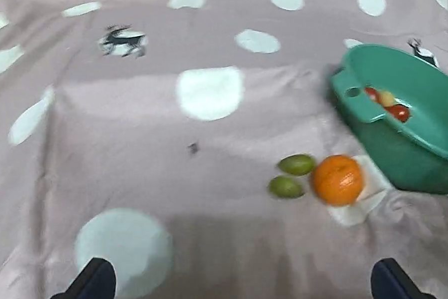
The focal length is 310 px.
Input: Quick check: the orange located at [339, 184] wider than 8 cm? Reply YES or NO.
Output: NO
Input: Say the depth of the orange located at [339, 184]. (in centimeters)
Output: ~24.0 cm
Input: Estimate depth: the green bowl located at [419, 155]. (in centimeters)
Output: ~23.8 cm
